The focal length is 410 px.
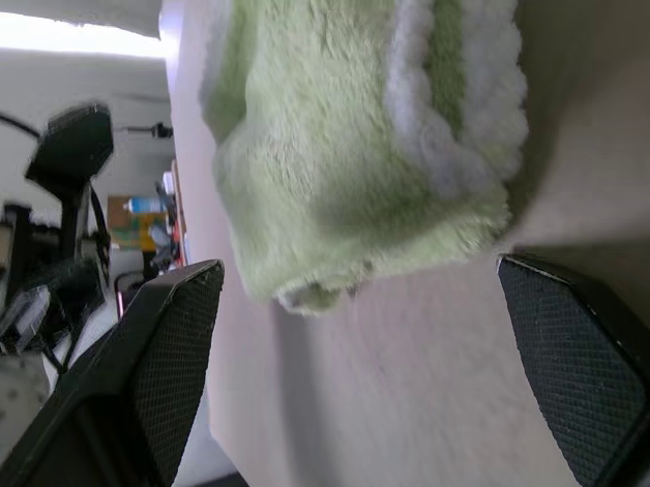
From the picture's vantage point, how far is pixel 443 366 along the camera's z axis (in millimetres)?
134

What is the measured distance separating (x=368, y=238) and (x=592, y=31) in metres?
0.062

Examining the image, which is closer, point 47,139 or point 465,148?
point 465,148

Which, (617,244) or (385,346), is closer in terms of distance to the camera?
(617,244)

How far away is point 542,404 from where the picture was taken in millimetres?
81

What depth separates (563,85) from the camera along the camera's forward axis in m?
0.080

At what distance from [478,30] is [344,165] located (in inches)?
1.57

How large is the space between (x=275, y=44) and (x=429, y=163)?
0.188ft

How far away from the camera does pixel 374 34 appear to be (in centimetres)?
8.2

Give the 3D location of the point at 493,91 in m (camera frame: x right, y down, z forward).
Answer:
(0.033, -0.030, 0.081)

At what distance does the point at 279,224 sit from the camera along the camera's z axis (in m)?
0.134

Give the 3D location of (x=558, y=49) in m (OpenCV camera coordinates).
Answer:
(0.046, -0.038, 0.079)

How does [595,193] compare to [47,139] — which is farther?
[47,139]

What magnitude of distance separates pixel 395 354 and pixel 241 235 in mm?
75

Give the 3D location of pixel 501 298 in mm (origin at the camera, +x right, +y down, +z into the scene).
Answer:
(45, 14, 105)

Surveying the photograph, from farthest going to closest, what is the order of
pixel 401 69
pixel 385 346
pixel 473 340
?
1. pixel 385 346
2. pixel 473 340
3. pixel 401 69

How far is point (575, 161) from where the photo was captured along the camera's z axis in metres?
0.083

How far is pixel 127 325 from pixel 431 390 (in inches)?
4.31

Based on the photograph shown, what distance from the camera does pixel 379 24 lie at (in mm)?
81

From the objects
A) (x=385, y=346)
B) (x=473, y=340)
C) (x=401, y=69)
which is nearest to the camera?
(x=401, y=69)

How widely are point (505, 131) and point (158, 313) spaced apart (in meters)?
0.074

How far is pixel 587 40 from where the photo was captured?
0.249 ft

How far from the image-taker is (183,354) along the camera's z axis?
0.243ft
